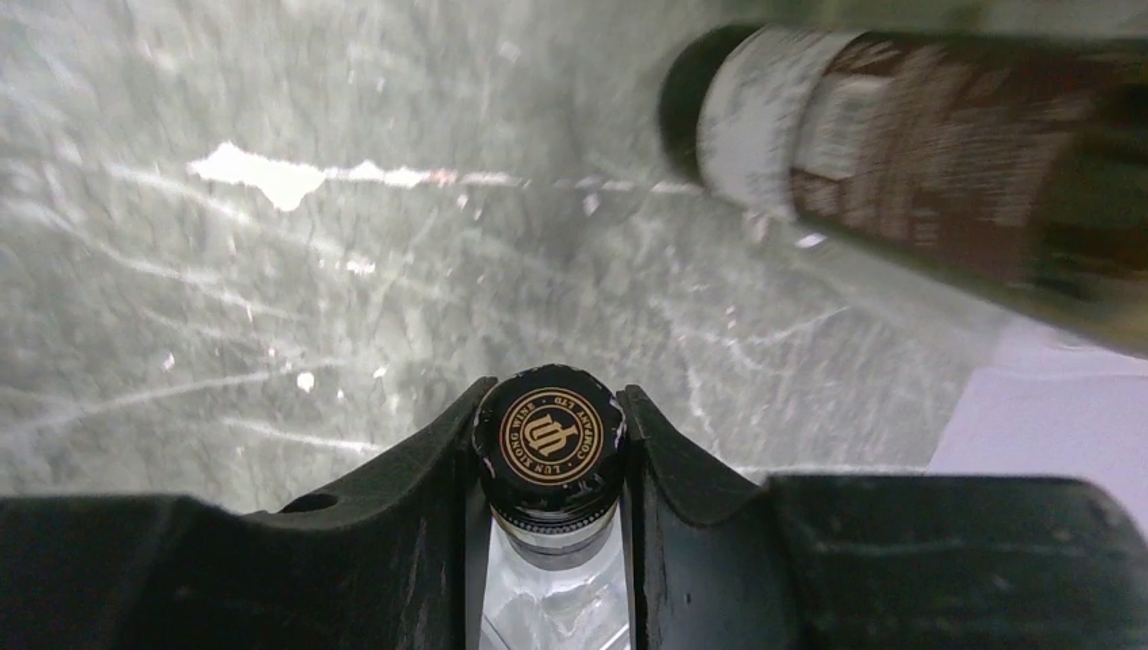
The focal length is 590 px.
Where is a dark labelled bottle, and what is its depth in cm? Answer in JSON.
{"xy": [951, 149], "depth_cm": 15.3}
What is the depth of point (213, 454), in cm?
22.9
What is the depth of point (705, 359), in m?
0.35
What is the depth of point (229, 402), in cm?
22.4
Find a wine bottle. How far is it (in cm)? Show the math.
Location: (547, 439)
Endpoints: (491, 509), (616, 507)
Span in the image = sqrt((616 - 491)^2 + (509 - 507)^2) = 125 px
Actual span ≈ 2.5 cm
Distance = focal length * actual span / span in the image = 590 * 2.5 / 125 = 11.8 cm
